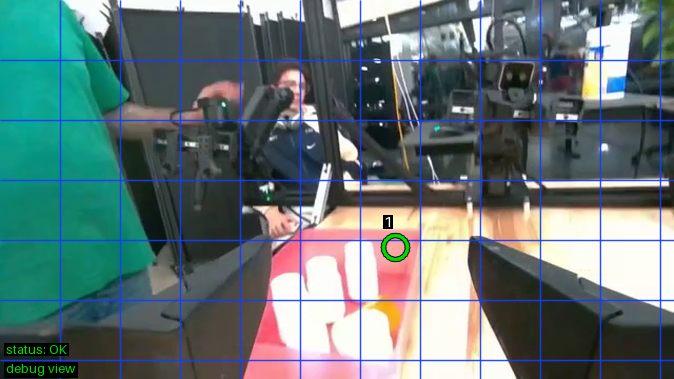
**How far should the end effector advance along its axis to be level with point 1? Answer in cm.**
About 33.8 cm, forward only.

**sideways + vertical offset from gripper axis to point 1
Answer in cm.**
Roughly 6.4 cm right and 19.7 cm down.

